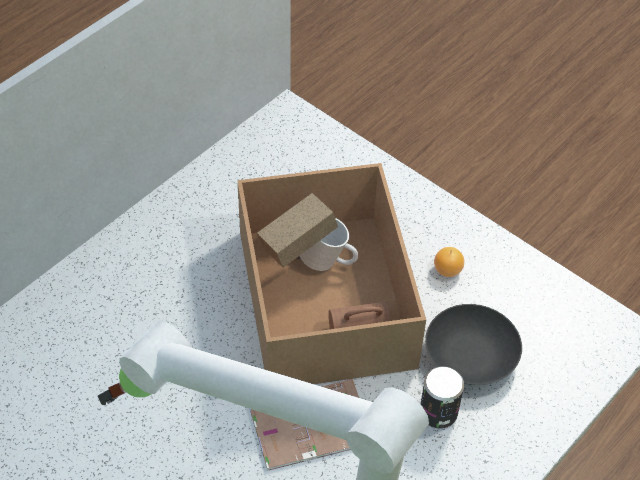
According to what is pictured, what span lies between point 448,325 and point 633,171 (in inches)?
64.39

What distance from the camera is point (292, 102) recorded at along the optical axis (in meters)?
2.77

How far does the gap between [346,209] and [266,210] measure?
0.17 m

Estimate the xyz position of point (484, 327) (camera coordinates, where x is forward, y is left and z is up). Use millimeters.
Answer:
(2365, -331, -176)

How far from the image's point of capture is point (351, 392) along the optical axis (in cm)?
226.6

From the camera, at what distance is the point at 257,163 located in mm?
2649

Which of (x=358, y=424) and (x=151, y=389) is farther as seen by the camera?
(x=151, y=389)

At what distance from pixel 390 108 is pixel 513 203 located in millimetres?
552

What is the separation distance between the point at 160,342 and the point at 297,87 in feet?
7.80

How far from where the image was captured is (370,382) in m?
2.29

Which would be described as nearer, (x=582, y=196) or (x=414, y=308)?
(x=414, y=308)

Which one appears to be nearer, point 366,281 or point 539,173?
point 366,281

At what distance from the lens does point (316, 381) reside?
7.484 ft

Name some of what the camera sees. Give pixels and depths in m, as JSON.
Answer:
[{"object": "can", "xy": [442, 396], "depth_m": 2.148}, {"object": "bowl", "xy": [474, 343], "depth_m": 2.350}]

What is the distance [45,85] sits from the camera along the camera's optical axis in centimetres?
212.8

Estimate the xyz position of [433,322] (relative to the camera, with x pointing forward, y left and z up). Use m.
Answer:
(2.337, -0.226, -0.164)

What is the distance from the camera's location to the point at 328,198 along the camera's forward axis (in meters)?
2.47

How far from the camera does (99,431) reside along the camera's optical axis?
2213 millimetres
